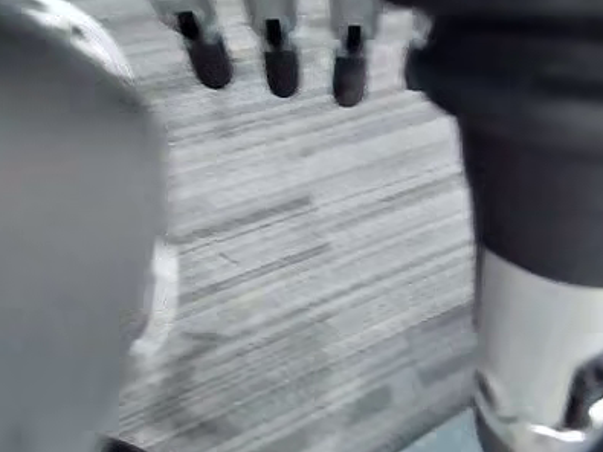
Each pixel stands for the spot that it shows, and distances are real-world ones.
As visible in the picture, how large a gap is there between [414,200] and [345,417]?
11.90 inches

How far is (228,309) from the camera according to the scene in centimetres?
56.4

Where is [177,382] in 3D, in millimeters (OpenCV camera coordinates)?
(-142, 179, 546)

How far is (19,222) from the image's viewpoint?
0.218 feet

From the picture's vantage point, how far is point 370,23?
0.511 ft

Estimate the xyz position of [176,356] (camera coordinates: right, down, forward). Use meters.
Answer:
(-0.144, 0.150, 0.546)

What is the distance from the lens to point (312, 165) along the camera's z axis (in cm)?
60.3

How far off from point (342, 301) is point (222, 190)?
8.36 inches

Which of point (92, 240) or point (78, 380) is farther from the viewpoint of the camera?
point (78, 380)

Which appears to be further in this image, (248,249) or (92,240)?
(248,249)

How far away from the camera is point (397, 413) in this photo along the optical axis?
61.7 centimetres

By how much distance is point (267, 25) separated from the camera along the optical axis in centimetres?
16.9

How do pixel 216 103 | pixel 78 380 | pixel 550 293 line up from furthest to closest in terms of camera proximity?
pixel 216 103, pixel 78 380, pixel 550 293

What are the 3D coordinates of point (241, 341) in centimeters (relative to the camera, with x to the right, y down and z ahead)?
(-7.2, 13.9, 56.8)

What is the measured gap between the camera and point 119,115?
87mm

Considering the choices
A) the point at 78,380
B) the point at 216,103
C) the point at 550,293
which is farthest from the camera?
the point at 216,103

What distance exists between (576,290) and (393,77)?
0.63 meters

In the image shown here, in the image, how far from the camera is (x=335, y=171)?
0.61m

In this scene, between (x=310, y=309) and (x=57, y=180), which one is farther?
(x=310, y=309)

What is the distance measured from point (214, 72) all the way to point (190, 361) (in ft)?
1.46

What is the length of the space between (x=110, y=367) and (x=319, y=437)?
1.739 feet

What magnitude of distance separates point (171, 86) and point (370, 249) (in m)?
0.33

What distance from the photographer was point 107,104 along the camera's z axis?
83mm
